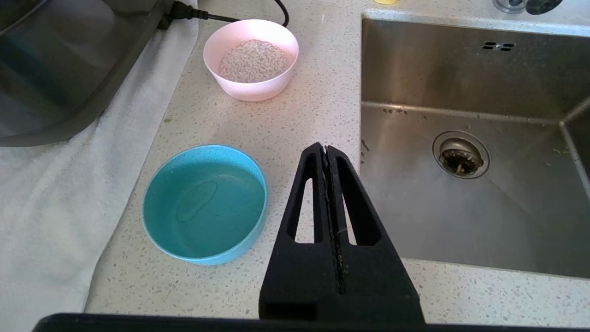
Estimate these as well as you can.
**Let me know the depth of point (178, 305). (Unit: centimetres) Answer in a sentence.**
Seen from the camera, point (178, 305) lies at a depth of 28.3 centimeters.

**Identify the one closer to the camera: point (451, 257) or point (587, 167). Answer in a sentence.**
In this photo, of point (451, 257) and point (587, 167), the one closer to the camera is point (451, 257).

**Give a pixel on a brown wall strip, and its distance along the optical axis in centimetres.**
I can't see the brown wall strip here.

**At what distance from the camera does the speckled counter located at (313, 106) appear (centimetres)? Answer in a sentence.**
As far as I can tell, the speckled counter located at (313, 106) is 40.3 centimeters from the camera.

